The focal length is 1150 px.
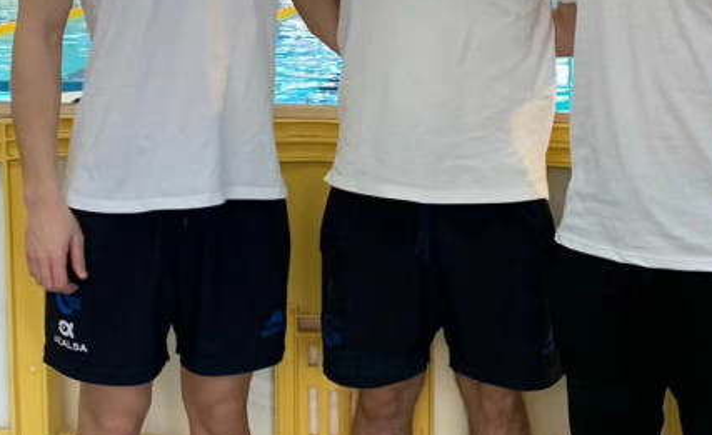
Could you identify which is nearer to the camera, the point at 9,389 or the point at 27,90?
the point at 27,90

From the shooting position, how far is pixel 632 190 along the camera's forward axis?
178 cm

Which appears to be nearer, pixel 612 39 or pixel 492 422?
pixel 612 39

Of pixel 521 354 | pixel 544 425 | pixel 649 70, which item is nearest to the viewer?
pixel 649 70

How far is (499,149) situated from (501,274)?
224 mm

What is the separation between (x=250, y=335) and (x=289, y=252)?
166 millimetres

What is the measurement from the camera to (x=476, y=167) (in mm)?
1955

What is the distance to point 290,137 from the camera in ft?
7.63

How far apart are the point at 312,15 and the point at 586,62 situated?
59 centimetres

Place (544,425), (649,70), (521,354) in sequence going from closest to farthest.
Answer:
(649,70), (521,354), (544,425)

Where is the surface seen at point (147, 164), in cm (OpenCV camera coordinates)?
(-34, -9, 195)

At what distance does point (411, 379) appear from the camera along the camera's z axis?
85.3 inches

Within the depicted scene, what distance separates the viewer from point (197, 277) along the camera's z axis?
203 centimetres

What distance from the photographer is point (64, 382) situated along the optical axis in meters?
2.52

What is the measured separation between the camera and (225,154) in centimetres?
198

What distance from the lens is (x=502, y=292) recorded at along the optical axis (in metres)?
2.03

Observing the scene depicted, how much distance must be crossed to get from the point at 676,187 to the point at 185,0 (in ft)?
2.77

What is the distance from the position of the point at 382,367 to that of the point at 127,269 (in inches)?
19.0

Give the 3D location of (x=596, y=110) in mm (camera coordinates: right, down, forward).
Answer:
(380, -169, 1801)

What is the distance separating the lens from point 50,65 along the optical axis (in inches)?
76.4

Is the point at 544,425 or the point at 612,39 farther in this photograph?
the point at 544,425

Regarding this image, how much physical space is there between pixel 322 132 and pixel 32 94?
60cm

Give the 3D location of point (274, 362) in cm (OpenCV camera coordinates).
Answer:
(-14, 26, 208)
